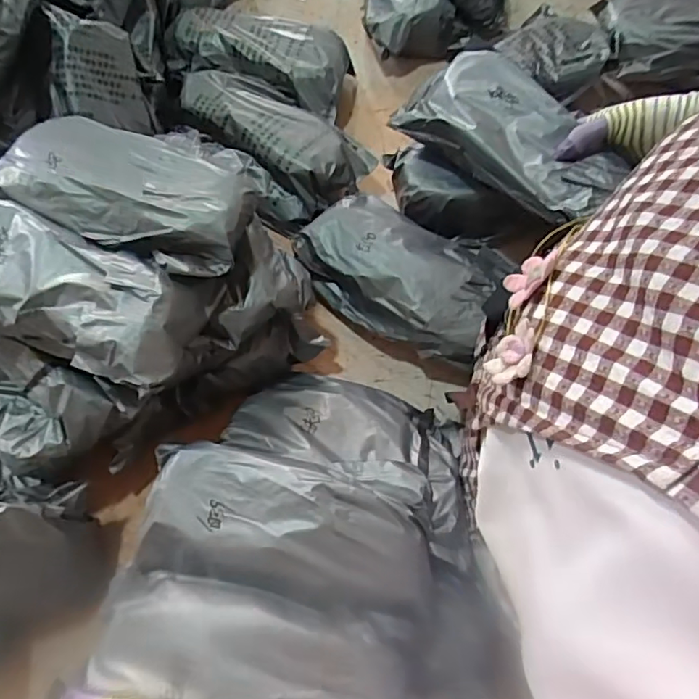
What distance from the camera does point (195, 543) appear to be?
50.1 centimetres

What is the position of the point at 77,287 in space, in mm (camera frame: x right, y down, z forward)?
(-236, -54, 498)

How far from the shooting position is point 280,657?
0.46 metres

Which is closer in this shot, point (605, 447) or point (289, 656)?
point (605, 447)

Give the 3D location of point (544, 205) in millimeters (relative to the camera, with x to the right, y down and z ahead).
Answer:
(198, -146, 582)

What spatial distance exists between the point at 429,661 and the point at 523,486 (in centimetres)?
23.2

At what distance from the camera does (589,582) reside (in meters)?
0.26

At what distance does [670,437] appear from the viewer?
0.759ft

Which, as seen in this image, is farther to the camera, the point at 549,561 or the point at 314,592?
the point at 314,592

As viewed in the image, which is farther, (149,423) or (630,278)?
(149,423)

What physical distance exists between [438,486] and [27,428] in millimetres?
405

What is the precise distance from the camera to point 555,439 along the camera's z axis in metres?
0.29

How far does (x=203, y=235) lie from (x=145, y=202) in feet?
0.20

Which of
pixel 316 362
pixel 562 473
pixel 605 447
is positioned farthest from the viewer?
pixel 316 362

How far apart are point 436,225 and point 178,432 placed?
0.40 metres

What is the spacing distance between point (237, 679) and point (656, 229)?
43.5 cm

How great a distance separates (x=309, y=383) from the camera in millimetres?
644

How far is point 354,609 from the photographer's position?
48.3 centimetres

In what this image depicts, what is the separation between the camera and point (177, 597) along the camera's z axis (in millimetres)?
484

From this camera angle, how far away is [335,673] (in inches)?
18.02

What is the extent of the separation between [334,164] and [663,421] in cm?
55.8

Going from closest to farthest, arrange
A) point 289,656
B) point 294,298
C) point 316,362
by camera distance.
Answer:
1. point 289,656
2. point 294,298
3. point 316,362

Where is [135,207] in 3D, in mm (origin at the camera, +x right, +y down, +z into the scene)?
(-195, -129, 525)
